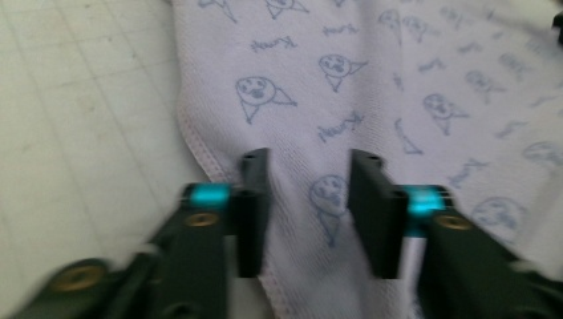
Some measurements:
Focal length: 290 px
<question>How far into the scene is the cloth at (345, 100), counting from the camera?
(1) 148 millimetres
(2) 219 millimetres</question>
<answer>(1) 148 millimetres</answer>
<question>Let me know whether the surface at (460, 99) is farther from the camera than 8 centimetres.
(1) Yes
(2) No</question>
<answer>(1) Yes</answer>
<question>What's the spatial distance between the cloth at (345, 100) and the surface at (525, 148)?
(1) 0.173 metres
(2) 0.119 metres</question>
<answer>(2) 0.119 metres</answer>
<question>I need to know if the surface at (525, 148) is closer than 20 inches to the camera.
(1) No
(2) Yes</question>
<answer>(2) Yes</answer>
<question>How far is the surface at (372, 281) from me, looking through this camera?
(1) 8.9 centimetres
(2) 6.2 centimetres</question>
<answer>(1) 8.9 centimetres</answer>
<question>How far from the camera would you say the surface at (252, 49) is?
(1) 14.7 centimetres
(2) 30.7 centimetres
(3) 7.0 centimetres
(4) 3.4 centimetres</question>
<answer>(1) 14.7 centimetres</answer>
